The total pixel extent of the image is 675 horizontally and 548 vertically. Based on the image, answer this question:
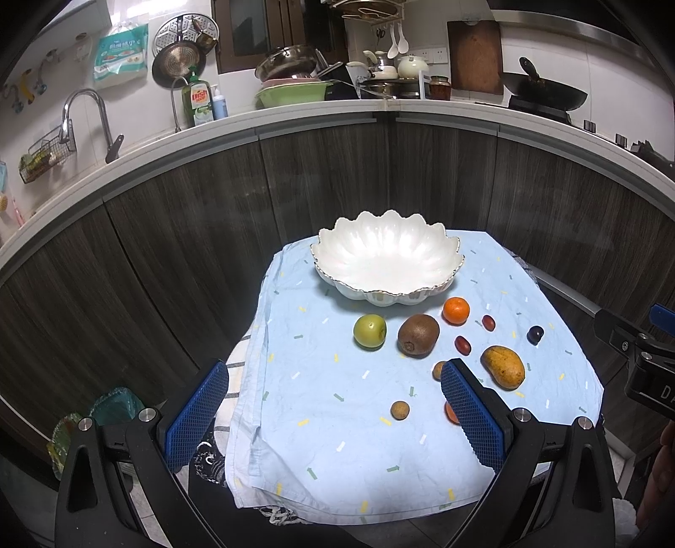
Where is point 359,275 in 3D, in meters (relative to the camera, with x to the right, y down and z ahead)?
(0.048, -0.023, 0.497)

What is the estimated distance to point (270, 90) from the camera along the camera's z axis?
2.350 ft

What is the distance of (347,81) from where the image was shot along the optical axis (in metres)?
0.952

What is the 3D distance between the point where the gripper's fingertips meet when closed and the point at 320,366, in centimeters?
23.4

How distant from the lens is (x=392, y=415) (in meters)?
0.280

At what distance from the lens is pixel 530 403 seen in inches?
9.84

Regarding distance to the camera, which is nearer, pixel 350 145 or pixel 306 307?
pixel 306 307

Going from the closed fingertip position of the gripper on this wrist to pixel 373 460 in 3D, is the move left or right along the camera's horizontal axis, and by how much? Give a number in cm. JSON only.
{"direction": "right", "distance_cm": 4.4}

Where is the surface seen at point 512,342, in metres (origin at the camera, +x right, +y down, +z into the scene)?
(0.279, 0.087, 0.333)

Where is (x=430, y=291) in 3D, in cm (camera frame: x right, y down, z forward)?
(14.5, 0.6, 37.6)

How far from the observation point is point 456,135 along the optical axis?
1.809 ft

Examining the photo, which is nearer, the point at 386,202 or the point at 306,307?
the point at 306,307

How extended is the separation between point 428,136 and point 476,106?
0.644 feet

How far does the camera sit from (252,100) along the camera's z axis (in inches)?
33.69

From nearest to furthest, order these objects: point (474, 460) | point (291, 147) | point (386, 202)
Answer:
point (474, 460) → point (291, 147) → point (386, 202)

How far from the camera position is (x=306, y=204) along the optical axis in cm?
70.0

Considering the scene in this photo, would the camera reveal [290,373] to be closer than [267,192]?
Yes

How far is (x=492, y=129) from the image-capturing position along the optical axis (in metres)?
0.458

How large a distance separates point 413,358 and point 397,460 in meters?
0.149

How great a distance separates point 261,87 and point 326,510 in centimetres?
130.2

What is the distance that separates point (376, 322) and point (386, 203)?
65.3 centimetres

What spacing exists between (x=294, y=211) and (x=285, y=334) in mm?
404

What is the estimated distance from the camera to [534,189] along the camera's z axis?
0.450 metres

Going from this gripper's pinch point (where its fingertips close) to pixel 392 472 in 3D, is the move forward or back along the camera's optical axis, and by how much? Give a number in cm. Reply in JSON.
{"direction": "forward", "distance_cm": 9.5}

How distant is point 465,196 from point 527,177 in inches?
7.99

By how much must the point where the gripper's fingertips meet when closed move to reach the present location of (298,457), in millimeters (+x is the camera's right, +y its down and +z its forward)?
(-41, 159, 119)

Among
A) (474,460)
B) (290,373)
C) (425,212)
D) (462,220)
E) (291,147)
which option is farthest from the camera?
(425,212)
